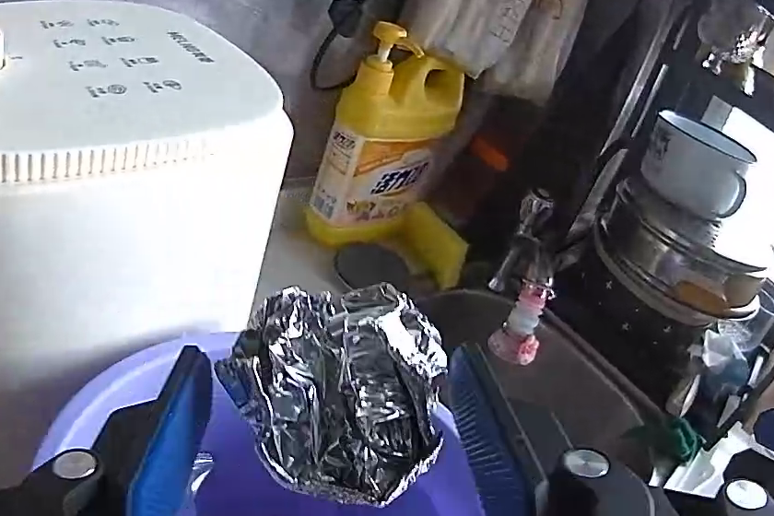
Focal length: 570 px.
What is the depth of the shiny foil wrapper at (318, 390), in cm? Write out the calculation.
Physical size ≈ 4.5 cm
Edge pixels: (223, 385), (435, 398)
Size in the image = √((435 - 223)² + (398 - 385)²) = 212 px
Depth = focal length · physical size / size in the image = 570 · 4.5 / 212 = 12.1 cm
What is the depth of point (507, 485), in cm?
8.2
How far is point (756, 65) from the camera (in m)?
0.462
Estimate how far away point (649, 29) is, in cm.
55.7
